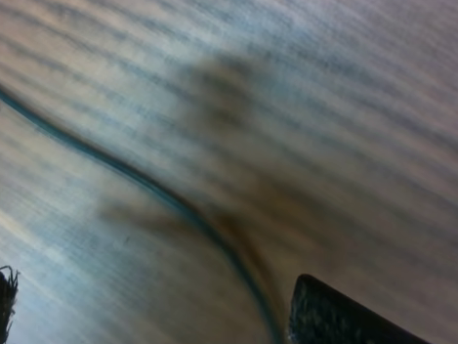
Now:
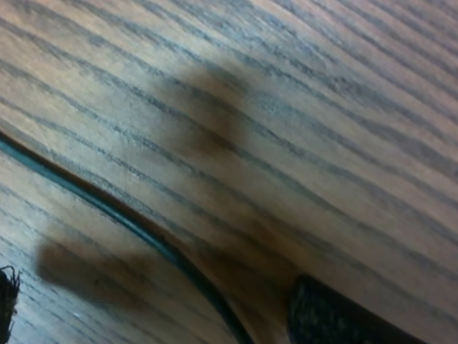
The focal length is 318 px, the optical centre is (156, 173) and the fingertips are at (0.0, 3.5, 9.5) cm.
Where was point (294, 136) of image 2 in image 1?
[291, 112]
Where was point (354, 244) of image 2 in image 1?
[347, 201]
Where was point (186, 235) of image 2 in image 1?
[203, 197]
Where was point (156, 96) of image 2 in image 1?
[173, 81]
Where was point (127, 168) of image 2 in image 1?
[151, 142]
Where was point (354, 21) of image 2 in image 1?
[343, 9]
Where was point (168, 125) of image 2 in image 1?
[183, 106]
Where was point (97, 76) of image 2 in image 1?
[122, 66]
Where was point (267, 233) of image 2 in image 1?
[271, 195]
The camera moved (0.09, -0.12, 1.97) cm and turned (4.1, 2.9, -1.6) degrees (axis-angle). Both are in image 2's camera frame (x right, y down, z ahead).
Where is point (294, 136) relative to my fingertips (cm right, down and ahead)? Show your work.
Same point in image 1: (291, 112)
Lens distortion: small
Without the rotation = (291, 112) rotated by (-4.1, -2.9, 1.6) degrees = (272, 140)
Disparity in x = 272 - 294 = -22 px
Pixels from centre = 272 - 156 = 116 px
Depth = (focal length · move right - pixels from centre · move ahead) / disparity = (318 · 0.09 - 116 · 1.97) / (-22) = (28.62 - 228.52) / (-22) = -199.9 / (-22) = 9.1 cm
Right of the camera = (x - centre x) · depth / focal length = (294 - 156) · 9.1 / 318 = 3.9 cm
Down from the camera = (y - centre y) · depth / focal length = (136 - 173) · 9.1 / 318 = -1.1 cm
Offset = (right, down, depth) - fingertips = (3.9, -1.1, 9.1) - (0.0, 3.5, 9.5) = (3.9, -4.6, -0.4) cm
If I closed now, would that point be between the fingertips? no
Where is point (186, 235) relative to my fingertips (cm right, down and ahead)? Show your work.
Same point in image 1: (203, 197)
Lens distortion: small
Without the rotation = (203, 197) rotated by (-4.1, -2.9, 1.6) degrees = (186, 221)
Disparity in y = 221 - 235 = -14 px
Pixels from centre = 221 - 173 = 48 px
Depth = (focal length · move down - pixels from centre · move ahead) / disparity = (318 · (-0.12) - 48 · 1.97) / (-14) = (-38.16 - 94.56) / (-14) = -132.72 / (-14) = 9.5 cm
Right of the camera = (x - centre x) · depth / focal length = (186 - 156) · 9.5 / 318 = 0.9 cm
Down from the camera = (y - centre y) · depth / focal length = (235 - 173) · 9.5 / 318 = 1.9 cm
Offset = (right, down, depth) - fingertips = (0.9, 1.9, 9.5) - (0.0, 3.5, 9.5) = (0.9, -1.6, 0.0) cm
If I closed now, would that point be between the fingertips? maybe
